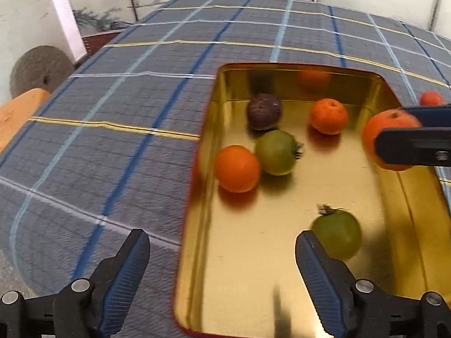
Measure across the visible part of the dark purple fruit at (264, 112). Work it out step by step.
Real span: about 3.4 cm
Edge pixels: (246, 112), (281, 112)
Span in pixels = 281 - 246 = 35 px
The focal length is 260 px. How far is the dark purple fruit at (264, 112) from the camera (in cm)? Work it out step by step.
Distance = focal length * real span / span in pixels = 260 * 3.4 / 35 = 25.3 cm
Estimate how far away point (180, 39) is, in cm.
42.5
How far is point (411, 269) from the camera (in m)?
0.149
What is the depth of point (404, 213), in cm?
18.1
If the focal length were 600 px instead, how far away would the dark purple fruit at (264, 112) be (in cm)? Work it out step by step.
Distance = focal length * real span / span in pixels = 600 * 3.4 / 35 = 58.3 cm
